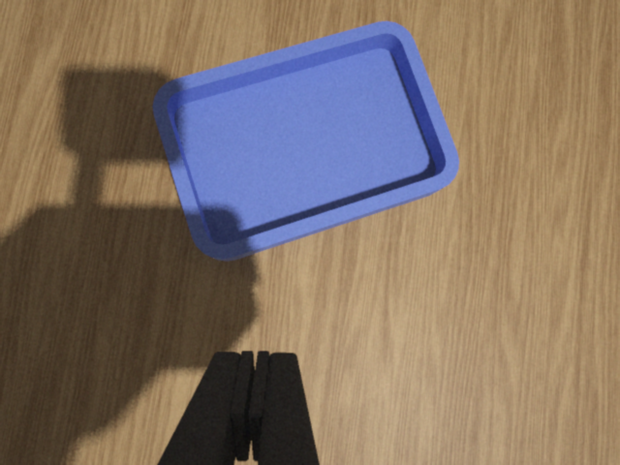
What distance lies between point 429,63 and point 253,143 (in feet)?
0.38

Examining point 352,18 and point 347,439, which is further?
point 352,18

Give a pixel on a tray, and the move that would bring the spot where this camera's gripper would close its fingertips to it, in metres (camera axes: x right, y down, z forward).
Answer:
(303, 139), offset (0.007, -0.081, 0.151)

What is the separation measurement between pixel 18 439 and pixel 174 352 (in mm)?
86

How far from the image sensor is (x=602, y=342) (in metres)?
0.24

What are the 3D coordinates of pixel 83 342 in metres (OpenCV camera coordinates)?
(-0.118, 0.057, 0.220)

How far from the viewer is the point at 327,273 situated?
0.764 ft

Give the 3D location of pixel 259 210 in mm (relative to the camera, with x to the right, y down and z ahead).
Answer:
(-28, -12, 232)

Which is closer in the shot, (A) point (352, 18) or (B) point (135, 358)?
(B) point (135, 358)

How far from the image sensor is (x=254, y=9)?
25.0cm

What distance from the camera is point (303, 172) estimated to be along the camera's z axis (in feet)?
0.78

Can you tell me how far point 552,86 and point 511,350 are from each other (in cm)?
15.9

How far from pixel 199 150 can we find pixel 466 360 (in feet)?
0.61

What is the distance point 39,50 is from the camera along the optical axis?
238 millimetres

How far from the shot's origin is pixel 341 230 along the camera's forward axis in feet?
0.78

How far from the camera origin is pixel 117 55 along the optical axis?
24.1 cm

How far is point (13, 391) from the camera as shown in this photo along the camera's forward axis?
21.5 centimetres
